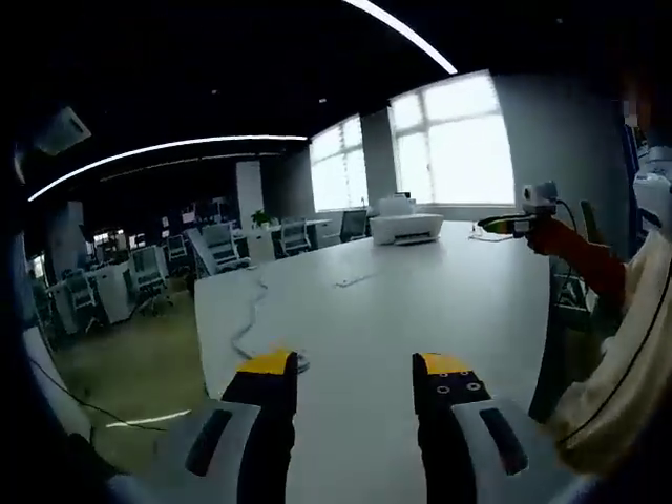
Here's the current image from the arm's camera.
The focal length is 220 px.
Which is closer: the white printer located at x=406, y=227, the table located at x=419, y=316?

table

Which is closer: point x=445, y=103, point x=375, y=425?

point x=375, y=425

Which is closer: point x=288, y=371, point x=272, y=257?

point x=288, y=371

Which is closer: point x=380, y=163, point x=276, y=276?

point x=276, y=276

Estimate the distance from the camera to point x=312, y=398. In millimeters, please.

254

how far between the white printer located at x=406, y=227 and the table located at x=419, y=316
In millimeters, please.

873

